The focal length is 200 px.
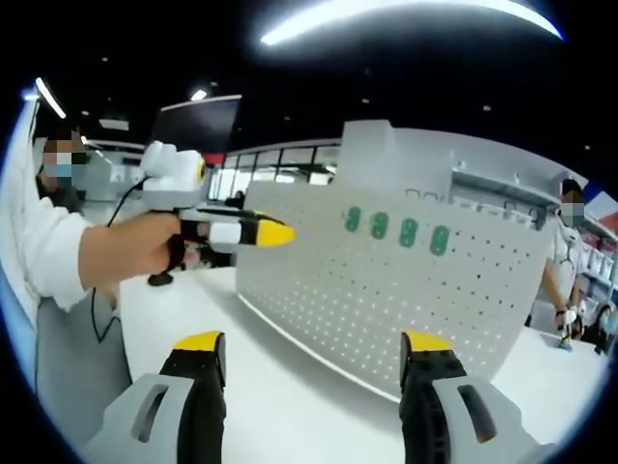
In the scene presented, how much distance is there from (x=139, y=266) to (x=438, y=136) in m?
3.114

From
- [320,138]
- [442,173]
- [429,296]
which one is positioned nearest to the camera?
[429,296]

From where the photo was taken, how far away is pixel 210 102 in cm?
70.6

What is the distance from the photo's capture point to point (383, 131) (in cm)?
255.1

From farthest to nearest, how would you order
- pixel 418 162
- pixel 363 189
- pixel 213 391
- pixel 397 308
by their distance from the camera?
pixel 418 162 > pixel 363 189 > pixel 397 308 > pixel 213 391

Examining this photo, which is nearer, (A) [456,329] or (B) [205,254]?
(A) [456,329]

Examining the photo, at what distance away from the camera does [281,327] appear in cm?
48.6

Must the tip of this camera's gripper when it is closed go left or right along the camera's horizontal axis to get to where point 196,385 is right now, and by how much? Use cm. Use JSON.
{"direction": "left", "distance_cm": 5.6}

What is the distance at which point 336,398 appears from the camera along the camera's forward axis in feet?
0.959

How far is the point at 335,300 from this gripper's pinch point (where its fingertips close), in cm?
26.5

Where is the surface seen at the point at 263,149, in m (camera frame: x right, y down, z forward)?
(-1.269, -2.309, 4.808)

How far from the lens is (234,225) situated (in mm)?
206

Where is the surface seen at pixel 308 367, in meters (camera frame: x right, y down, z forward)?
(-0.008, 0.272, 0.372)

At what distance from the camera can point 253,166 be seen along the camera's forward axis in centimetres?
500.5

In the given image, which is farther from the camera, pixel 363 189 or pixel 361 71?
pixel 361 71

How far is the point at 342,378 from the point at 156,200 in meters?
0.437

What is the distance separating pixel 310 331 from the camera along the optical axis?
42.4cm

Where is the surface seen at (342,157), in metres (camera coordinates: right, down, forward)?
(0.454, -1.250, 2.926)

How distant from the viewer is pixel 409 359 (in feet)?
0.233

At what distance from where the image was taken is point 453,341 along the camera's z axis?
0.237 metres

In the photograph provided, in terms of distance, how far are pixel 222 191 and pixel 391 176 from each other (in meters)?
4.214

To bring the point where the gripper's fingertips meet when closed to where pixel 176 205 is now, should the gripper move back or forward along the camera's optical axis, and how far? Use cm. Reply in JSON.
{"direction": "forward", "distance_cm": 4.6}

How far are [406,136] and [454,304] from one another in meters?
2.925

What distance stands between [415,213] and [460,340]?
0.219 meters

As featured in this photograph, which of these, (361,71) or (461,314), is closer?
(461,314)

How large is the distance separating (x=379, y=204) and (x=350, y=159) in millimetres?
2806

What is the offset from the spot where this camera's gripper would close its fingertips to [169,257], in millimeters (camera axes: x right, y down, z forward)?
(-183, -33, 75)
